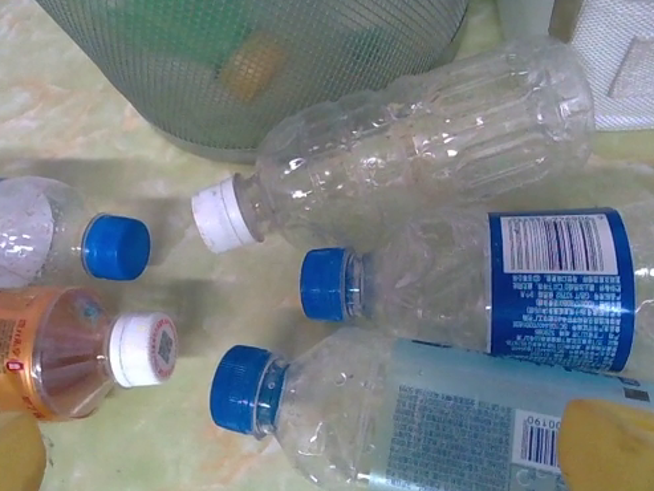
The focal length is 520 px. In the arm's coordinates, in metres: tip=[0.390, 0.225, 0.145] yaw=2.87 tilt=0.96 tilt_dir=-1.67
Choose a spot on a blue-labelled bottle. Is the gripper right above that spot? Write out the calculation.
Blue-labelled bottle: at (524, 284)
Spot straight below the gripper: (360, 464)
Offset right in the picture ≈ 0.058 m
Offset up in the picture ≈ 0.050 m
Picture right, in the arm's axes = (cos(yaw), sin(yaw)) = (cos(2.87), sin(2.87)) = (-0.963, 0.268)
Picture up, in the arm's axes = (-sin(yaw), cos(yaw)) = (-0.268, -0.963)
Move = offset right · picture right + offset up · picture up = 0.058 · (-0.963, 0.268) + 0.050 · (-0.268, -0.963) = (-0.069, -0.033) m
New position = tip + move = (0.390, 0.225) + (-0.069, -0.033) = (0.321, 0.192) m
Distance to move = √((-0.069)² + (-0.033)²) = 0.076 m
Lined up (within 0.02 m)? 0.076 ≥ 0.02, so no
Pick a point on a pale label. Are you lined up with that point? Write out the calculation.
Pale label: at (431, 430)
Spot straight below the gripper: (360, 464)
Offset right in the picture ≈ 0.023 m
Offset up in the picture ≈ 0.008 m
Picture right, in the arm's axes = (cos(yaw), sin(yaw)) = (cos(2.87), sin(2.87)) = (-0.963, 0.268)
Picture up, in the arm's axes = (-sin(yaw), cos(yaw)) = (-0.268, -0.963)
Move = offset right · picture right + offset up · picture up = 0.023 · (-0.963, 0.268) + 0.008 · (-0.268, -0.963) = (-0.024, -0.002) m
New position = tip + move = (0.390, 0.225) + (-0.024, -0.002) = (0.366, 0.223) m
Distance to move = √((-0.024)² + (-0.002)²) = 0.024 m
Lined up (within 0.02 m)? 0.024 ≥ 0.02, so no
